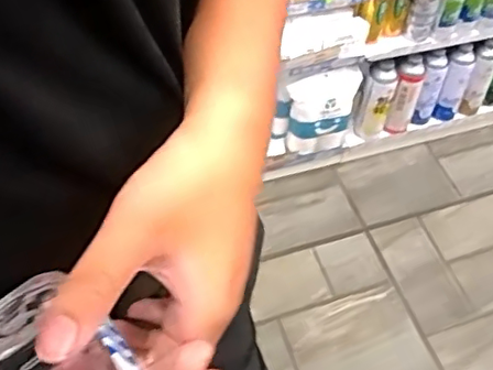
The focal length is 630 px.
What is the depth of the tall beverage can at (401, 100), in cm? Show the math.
Opposite edges: (415, 55), (396, 134)
Actual size ≈ 21.3 cm
Size in the image = sqrt((415 - 396)^2 + (134 - 55)^2) = 81 px
Depth = focal length * actual size / size in the image = 630 * 21.3 / 81 = 165.7 cm
